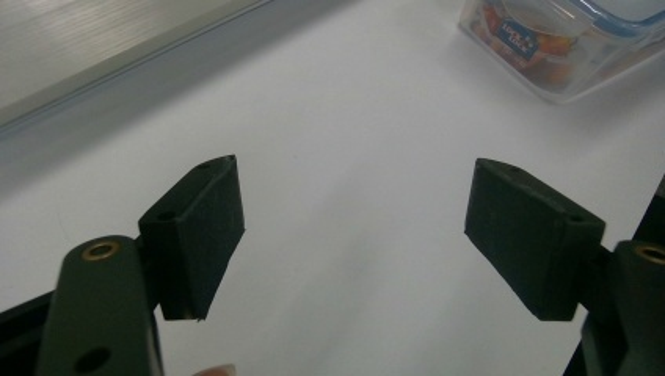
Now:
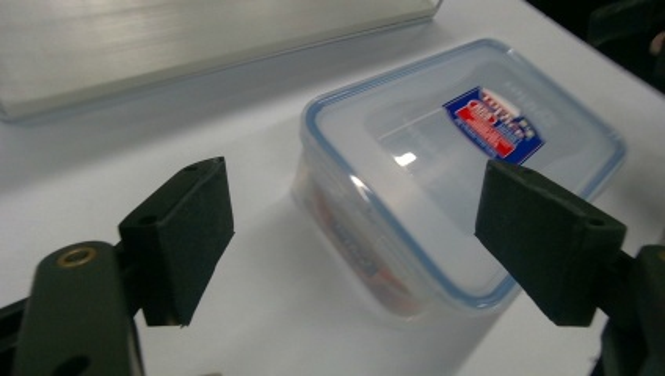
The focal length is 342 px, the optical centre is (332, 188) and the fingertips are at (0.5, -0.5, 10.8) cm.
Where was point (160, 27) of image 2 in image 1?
[120, 7]
